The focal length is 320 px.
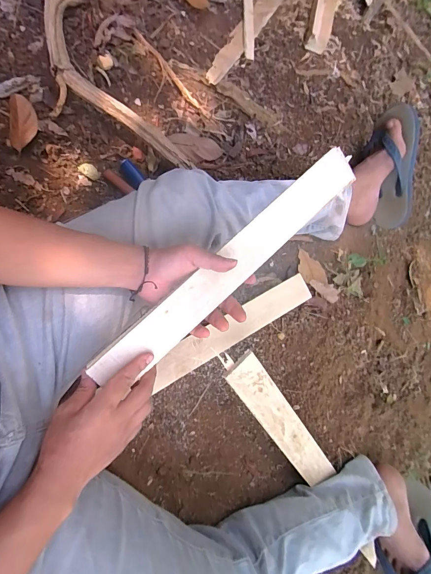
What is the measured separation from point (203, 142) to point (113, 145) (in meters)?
0.177

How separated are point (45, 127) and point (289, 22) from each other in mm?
691

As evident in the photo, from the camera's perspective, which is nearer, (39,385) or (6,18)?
(39,385)

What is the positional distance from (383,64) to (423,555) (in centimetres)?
112.8

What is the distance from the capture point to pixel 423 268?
35.01 inches

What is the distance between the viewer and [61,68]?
51.6 centimetres

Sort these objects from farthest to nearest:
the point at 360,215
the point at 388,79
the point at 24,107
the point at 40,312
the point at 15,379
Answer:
the point at 388,79
the point at 360,215
the point at 24,107
the point at 40,312
the point at 15,379

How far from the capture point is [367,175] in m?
0.634

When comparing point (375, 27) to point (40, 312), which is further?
point (375, 27)

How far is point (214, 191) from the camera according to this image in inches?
18.28

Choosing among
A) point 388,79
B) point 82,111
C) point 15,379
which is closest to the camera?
point 15,379

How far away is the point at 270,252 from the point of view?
420 millimetres

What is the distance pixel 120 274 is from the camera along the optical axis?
377 mm

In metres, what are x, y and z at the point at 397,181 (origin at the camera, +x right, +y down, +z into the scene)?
(0.384, -0.225, 0.690)

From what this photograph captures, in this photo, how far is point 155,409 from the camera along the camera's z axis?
52.2cm

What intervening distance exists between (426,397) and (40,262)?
3.480 feet

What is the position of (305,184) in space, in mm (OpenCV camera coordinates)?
(117, -134, 421)

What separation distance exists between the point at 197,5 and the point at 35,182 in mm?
568

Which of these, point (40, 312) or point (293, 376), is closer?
point (40, 312)

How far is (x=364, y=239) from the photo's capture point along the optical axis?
0.718 m

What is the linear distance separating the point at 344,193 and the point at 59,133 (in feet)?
1.736

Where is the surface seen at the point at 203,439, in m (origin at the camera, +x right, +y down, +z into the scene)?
(-0.021, 0.246, 0.530)

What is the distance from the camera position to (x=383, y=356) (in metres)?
0.797
